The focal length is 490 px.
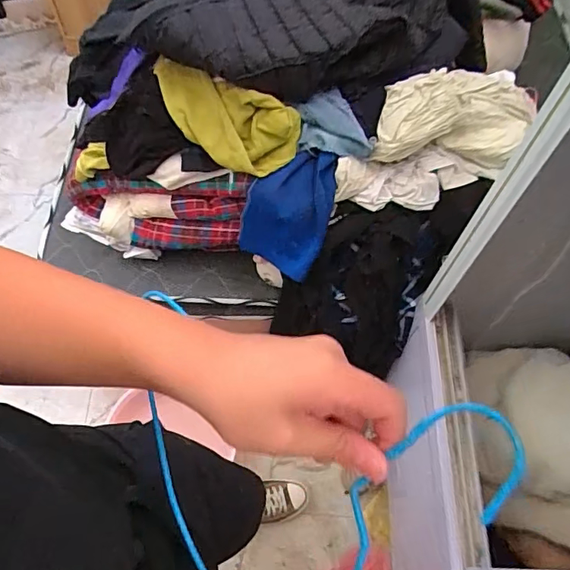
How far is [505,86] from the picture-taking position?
108.8 cm

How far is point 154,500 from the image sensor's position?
1.279 ft

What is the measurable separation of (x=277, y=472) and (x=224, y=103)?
0.960m

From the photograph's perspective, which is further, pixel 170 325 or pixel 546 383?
pixel 546 383

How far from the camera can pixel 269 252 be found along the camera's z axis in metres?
1.043

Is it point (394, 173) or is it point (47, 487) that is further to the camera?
point (394, 173)

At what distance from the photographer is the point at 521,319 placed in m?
1.097

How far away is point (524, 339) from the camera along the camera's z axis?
3.771 ft

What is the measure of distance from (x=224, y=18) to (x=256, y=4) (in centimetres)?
6.3

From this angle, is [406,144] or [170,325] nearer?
[170,325]

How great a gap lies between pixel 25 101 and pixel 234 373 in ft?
7.122

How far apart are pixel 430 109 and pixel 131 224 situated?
67.3 cm

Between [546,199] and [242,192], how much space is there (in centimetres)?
53.7

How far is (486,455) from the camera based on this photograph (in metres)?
1.040

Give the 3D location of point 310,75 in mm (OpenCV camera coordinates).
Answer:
(42, -384, 936)

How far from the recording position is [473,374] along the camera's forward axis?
3.786 feet

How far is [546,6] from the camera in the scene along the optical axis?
1309 millimetres

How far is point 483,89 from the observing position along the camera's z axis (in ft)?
3.474

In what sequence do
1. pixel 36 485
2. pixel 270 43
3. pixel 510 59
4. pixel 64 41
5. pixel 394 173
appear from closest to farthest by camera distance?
pixel 36 485
pixel 270 43
pixel 394 173
pixel 510 59
pixel 64 41

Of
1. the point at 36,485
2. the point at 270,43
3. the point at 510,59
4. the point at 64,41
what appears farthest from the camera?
the point at 64,41

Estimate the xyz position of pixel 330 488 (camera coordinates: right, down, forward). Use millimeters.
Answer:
(122, 556, 1306)

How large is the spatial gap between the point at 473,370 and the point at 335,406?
979 mm

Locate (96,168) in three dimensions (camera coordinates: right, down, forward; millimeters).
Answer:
(-416, -253, 1055)
